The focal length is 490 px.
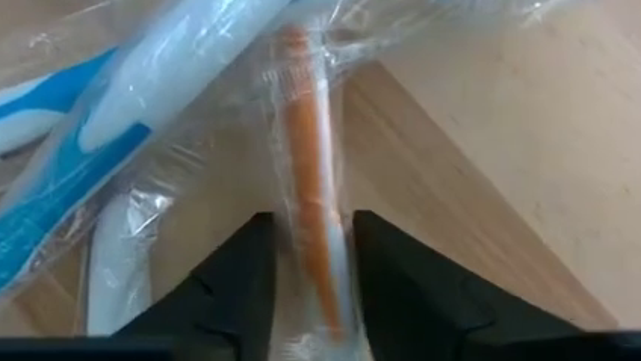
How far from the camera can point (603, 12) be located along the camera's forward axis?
0.366ft

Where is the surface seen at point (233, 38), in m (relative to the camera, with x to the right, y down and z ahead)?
(-0.016, -0.026, 0.088)

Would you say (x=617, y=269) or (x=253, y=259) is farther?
(x=617, y=269)

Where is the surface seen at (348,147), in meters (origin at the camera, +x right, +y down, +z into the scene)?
(0.006, -0.008, 0.110)

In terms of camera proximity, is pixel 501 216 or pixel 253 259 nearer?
pixel 253 259

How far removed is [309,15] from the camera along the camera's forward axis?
0.314 ft

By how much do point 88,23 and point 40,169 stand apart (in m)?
0.035

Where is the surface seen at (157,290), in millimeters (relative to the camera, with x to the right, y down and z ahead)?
(-36, 24, 106)

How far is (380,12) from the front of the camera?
0.330 feet

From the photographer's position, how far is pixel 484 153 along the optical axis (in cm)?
11.2

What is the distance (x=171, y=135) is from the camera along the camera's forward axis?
0.103 meters

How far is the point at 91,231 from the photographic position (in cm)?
10.3

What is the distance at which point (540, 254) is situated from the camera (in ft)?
0.373

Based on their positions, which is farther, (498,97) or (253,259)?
(498,97)

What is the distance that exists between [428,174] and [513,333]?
0.179 feet

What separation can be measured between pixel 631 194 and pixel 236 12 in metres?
0.094

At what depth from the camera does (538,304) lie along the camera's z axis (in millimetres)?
114

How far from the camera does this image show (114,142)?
0.091 meters

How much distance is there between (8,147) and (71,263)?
0.029m

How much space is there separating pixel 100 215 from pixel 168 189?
0.050ft
